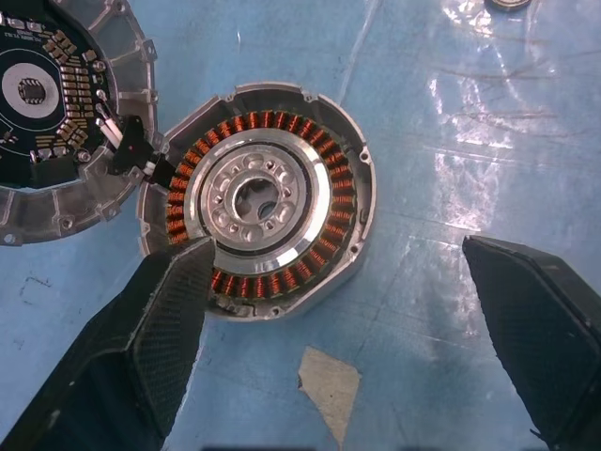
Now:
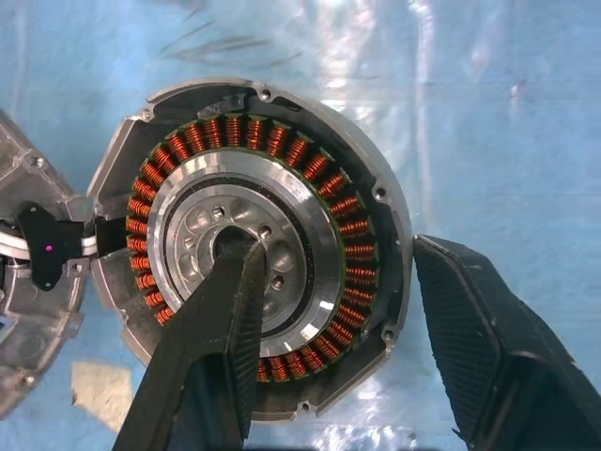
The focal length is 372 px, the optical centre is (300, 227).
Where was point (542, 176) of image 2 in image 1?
out of view
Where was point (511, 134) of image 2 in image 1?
out of view
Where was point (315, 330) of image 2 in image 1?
out of view
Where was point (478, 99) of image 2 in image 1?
out of view
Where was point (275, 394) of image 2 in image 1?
hidden
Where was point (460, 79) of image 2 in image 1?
out of view
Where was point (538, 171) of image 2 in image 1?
out of view
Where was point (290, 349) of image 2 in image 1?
hidden
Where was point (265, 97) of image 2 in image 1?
moved
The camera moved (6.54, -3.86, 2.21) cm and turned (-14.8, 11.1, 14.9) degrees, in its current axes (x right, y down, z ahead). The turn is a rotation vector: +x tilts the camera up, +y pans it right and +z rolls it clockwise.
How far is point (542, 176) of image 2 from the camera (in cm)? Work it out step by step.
In image 1: out of view, so can't triangulate
Depth: about 12.0 cm
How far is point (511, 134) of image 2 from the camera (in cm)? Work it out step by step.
In image 1: out of view, so can't triangulate
Depth: about 12.0 cm
